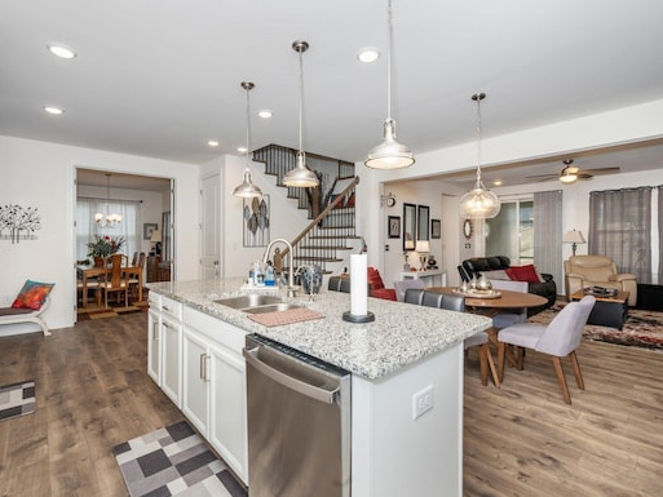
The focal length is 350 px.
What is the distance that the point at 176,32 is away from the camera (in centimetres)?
229

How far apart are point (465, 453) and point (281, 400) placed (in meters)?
1.40

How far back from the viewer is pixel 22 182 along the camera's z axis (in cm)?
449

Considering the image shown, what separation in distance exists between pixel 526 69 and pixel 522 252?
674 centimetres

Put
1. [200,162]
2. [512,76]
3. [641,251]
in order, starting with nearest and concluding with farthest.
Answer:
[512,76], [200,162], [641,251]

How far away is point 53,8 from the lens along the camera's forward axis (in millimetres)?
2041

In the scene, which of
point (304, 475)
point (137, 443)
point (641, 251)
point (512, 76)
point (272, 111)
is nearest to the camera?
point (304, 475)

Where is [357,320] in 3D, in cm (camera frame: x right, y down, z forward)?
(12, 34, 164)

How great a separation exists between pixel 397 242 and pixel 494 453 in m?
4.72

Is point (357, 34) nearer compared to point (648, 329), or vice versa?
point (357, 34)

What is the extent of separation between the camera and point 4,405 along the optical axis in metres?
2.47

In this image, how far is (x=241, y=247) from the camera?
18.4ft

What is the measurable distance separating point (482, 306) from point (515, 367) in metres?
0.80

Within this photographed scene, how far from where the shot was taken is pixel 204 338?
6.50 feet

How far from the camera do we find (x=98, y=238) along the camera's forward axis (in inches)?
305

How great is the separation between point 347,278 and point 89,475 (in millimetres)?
2360

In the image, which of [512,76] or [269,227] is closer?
[512,76]

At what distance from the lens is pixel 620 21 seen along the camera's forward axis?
2.27 metres

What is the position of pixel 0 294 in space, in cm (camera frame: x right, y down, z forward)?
(-434, 61, 436)

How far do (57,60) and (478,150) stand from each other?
4.43 meters

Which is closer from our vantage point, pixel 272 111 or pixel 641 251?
pixel 272 111

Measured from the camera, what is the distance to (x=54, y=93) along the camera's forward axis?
317cm

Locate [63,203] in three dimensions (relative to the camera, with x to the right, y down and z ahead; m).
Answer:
(-3.78, -0.64, 4.77)
